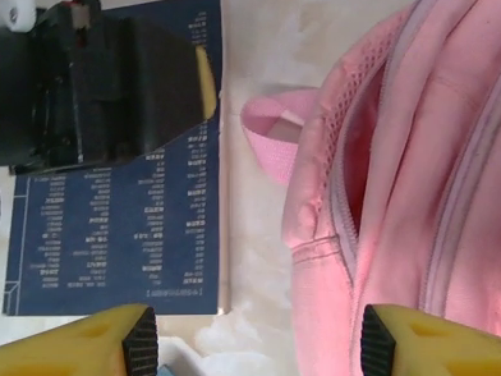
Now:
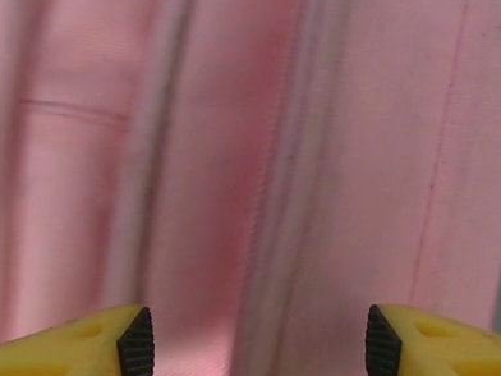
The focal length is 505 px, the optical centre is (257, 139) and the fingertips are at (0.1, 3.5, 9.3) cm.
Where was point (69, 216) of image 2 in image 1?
[441, 140]
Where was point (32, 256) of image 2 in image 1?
[416, 155]
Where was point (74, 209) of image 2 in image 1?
[445, 137]
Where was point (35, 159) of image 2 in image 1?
[431, 102]
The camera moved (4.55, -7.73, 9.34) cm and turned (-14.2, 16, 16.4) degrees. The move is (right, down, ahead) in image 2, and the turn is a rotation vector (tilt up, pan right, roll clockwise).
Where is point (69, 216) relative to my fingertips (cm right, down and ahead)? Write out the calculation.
Match in image 1: (441, 140)
Lens distortion: small
Corrected for the turn = (441, 140) rotated by (14.2, -16, -16.4) degrees = (273, -15)
Parallax in y = -15 - 216 = -231 px
Pixels from centre = -15 - 139 = -154 px
Depth = (focal length * move down - pixels from centre * move ahead) / parallax = (505 * (-7.73) - (-154) * 9.34) / (-231) = (-3903.65 - (-1438.36)) / (-231) = -2465.29 / (-231) = 10.7 cm
Right of the camera = (x - centre x) * depth / focal length = (69 - 257) * 10.7 / 505 = -4.0 cm
Down from the camera = (y - centre y) * depth / focal length = (216 - 139) * 10.7 / 505 = 1.6 cm
From the fingertips = (right, down, depth) - fingertips = (-4.0, 1.6, 10.7) - (0.1, 3.5, 9.3) = (-4.1, -1.9, 1.4) cm
Would the fingertips close on that exact spot? no
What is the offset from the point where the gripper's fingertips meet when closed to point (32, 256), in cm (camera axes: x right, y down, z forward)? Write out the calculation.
Match in image 1: (416, 155)
Lens distortion: small
Corrected for the turn = (416, 155) rotated by (14.2, -16, -16.4) degrees = (254, 6)
Parallax in y = 6 - 256 = -250 px
Pixels from centre = 6 - 139 = -133 px
Depth = (focal length * move down - pixels from centre * move ahead) / parallax = (505 * (-7.73) - (-133) * 9.34) / (-250) = (-3903.65 - (-1242.22)) / (-250) = -2661.43 / (-250) = 10.6 cm
Right of the camera = (x - centre x) * depth / focal length = (32 - 257) * 10.6 / 505 = -4.7 cm
Down from the camera = (y - centre y) * depth / focal length = (256 - 139) * 10.6 / 505 = 2.5 cm
From the fingertips = (right, down, depth) - fingertips = (-4.7, 2.5, 10.6) - (0.1, 3.5, 9.3) = (-4.8, -1.0, 1.3) cm
Would the fingertips close on that exact spot? no
